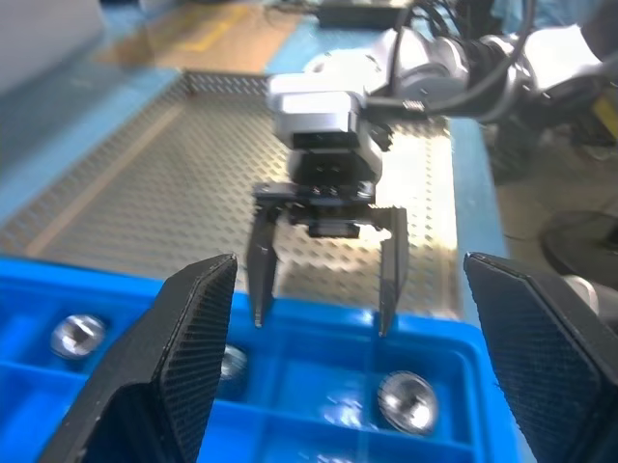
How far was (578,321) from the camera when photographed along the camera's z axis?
0.07 metres

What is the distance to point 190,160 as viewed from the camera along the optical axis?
0.46 metres

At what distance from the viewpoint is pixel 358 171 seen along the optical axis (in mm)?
230

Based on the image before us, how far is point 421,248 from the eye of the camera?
33.1 cm

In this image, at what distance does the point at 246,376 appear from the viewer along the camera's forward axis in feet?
0.78

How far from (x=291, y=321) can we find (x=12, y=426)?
178mm

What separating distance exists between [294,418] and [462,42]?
283 millimetres

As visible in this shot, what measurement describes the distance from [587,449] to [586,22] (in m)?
0.35

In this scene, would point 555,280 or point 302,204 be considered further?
point 302,204

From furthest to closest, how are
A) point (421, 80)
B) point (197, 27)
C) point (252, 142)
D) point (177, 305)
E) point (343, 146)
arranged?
1. point (197, 27)
2. point (252, 142)
3. point (421, 80)
4. point (343, 146)
5. point (177, 305)

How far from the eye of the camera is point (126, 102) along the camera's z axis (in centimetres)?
57.5

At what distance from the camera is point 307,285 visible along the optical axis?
1.001ft

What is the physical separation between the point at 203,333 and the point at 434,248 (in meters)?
0.28

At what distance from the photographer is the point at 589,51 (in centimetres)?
29.2

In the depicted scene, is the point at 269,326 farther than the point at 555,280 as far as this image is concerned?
Yes

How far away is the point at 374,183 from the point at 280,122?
0.248 feet

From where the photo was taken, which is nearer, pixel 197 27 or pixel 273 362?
pixel 273 362

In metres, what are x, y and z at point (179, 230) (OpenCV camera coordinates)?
(-0.130, -0.005, 0.368)

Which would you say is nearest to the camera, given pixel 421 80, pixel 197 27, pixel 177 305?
pixel 177 305

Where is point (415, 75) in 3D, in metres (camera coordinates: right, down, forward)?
(0.074, -0.114, 0.268)

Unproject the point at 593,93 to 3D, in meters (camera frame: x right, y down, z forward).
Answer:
(0.225, -0.114, 0.297)

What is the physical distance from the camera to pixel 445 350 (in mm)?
227

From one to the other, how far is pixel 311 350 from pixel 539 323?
0.19 metres
